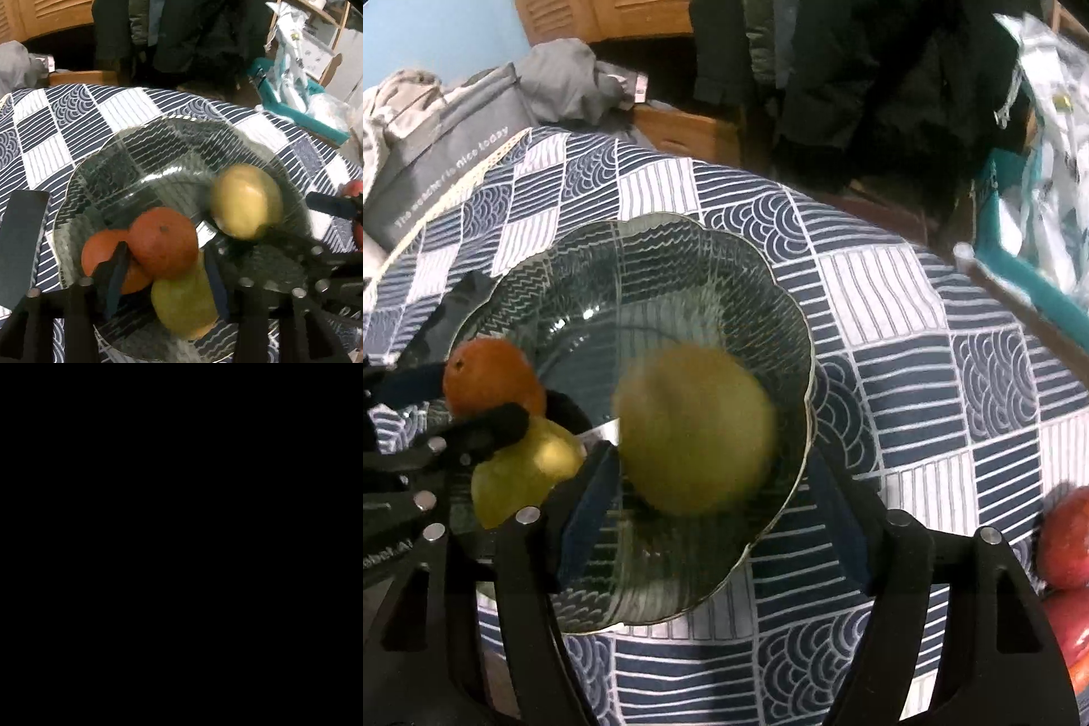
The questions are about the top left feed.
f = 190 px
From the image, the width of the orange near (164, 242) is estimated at 3.9 cm.
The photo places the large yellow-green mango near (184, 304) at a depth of 12.1 cm.
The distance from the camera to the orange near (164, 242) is 9.7 cm.
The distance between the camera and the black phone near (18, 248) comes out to 16.7 cm.
